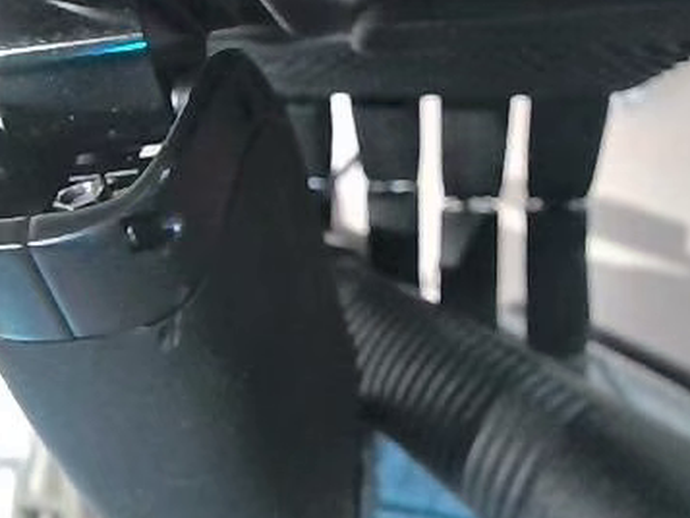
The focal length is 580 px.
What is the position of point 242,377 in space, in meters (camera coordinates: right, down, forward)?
(-0.011, 0.013, 0.064)

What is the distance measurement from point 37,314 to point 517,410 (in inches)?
2.67

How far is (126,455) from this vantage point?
66 mm

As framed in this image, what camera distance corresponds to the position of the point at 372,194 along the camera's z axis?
5.19 inches

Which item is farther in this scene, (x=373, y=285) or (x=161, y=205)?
(x=373, y=285)

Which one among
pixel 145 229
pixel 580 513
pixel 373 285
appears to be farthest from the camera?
pixel 373 285

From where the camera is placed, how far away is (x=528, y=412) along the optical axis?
0.09m

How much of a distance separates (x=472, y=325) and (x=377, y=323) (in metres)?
0.02

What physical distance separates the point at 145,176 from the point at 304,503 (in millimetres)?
46

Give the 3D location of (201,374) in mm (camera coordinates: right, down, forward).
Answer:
(-15, 12, 62)

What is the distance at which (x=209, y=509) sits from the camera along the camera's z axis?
0.07m

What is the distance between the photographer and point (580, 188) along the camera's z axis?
127 millimetres

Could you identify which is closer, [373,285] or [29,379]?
[29,379]

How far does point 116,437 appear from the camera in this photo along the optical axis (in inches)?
2.55

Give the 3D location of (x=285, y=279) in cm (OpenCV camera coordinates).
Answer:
(-0.7, 0.2, 6.9)

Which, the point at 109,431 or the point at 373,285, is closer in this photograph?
the point at 109,431

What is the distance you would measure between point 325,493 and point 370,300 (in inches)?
1.58

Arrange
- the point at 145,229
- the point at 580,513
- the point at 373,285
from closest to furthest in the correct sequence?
the point at 145,229, the point at 580,513, the point at 373,285

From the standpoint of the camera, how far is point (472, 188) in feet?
0.43

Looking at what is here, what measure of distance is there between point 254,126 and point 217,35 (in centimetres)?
1.3

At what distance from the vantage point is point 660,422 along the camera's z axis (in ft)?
0.30

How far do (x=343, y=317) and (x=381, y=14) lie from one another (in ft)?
0.13

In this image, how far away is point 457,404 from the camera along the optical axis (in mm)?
93
